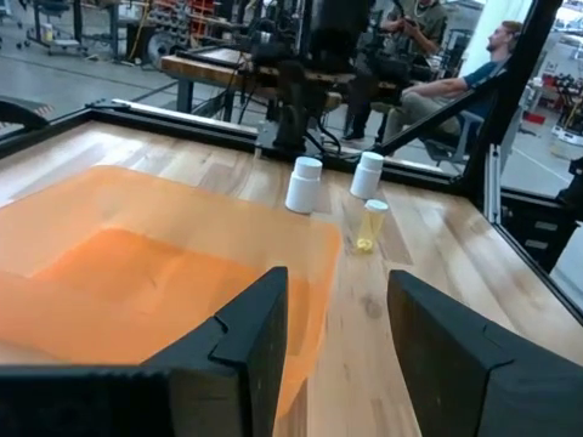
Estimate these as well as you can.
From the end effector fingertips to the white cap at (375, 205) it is thirty-nine centimetres.
